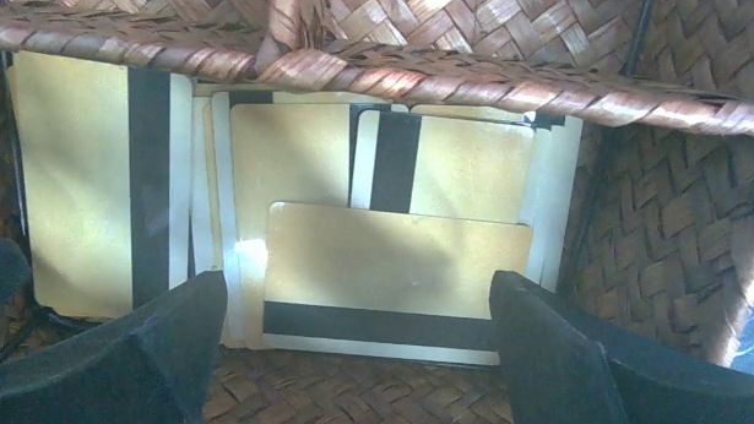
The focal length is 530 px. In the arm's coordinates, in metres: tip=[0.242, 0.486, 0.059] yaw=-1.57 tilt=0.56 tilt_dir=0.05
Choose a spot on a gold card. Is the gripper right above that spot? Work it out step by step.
Gold card: pixel (379, 276)
Where the gripper would land: (341, 242)
Gap right in the picture ≈ 0.012 m
Gap up in the picture ≈ -0.013 m
Picture right, in the arm's axes = (cos(yaw), sin(yaw)) = (cos(-1.57), sin(-1.57)) = (0.001, -1.000)
Picture up, in the arm's axes = (-sin(yaw), cos(yaw)) = (1.000, 0.001)
Move = gap right · picture right + gap up · picture up = 0.012 · (0.001, -1.000) + (-0.013) · (1.000, 0.001) = (-0.013, -0.012) m
New position = tip + move = (0.242, 0.486) + (-0.013, -0.012) = (0.229, 0.474) m
Length of the move = √((-0.013)² + (-0.012)²) = 0.018 m
Lined up (within 0.02 m)? 0.018 < 0.02, so yes
